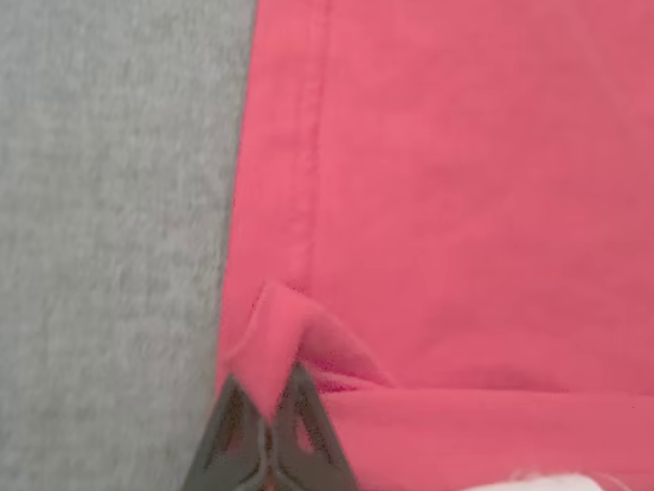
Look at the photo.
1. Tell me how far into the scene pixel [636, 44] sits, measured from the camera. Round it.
19 centimeters
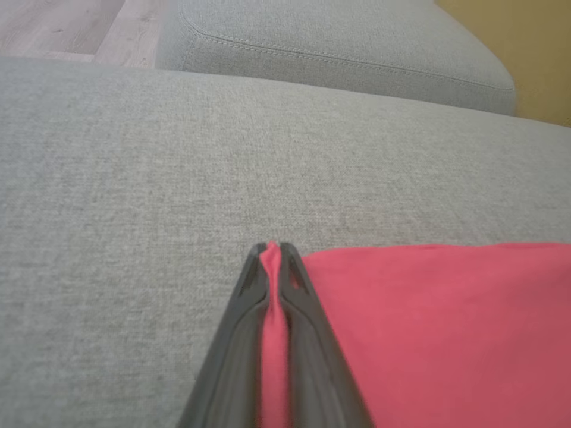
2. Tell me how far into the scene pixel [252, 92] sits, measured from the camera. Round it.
19 centimeters
